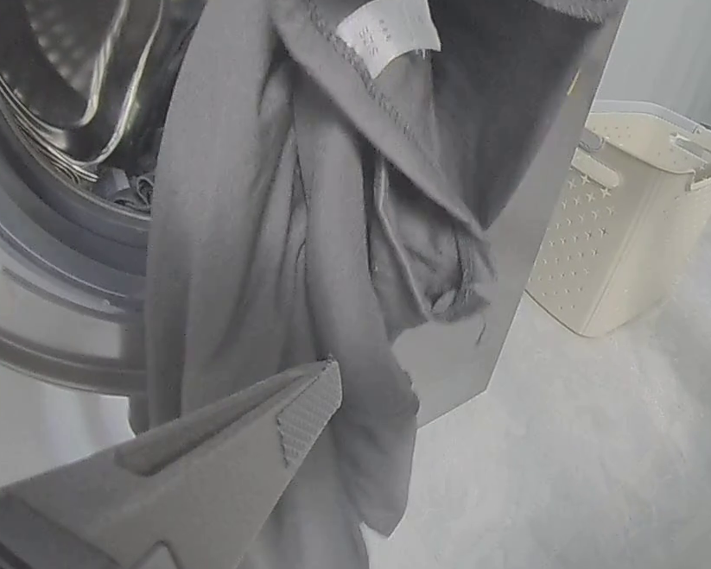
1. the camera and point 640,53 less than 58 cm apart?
no
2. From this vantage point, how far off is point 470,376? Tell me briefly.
The distance from the camera to point 470,376 is 57.1 cm.
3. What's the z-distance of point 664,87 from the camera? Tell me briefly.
From the lens, point 664,87 is about 132.5 cm away.
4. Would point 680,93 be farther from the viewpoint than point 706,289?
yes
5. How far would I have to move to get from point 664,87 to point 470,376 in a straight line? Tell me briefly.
The distance separating point 664,87 and point 470,376 is roughly 152.9 cm.
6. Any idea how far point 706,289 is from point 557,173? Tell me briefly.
distance from point 706,289 to point 557,173 is roughly 76.8 cm
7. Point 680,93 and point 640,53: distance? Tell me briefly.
The straight-line distance between point 680,93 and point 640,53 is 50.1 cm.
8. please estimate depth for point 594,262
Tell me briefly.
Measured from the camera, point 594,262 is 63.8 cm away.
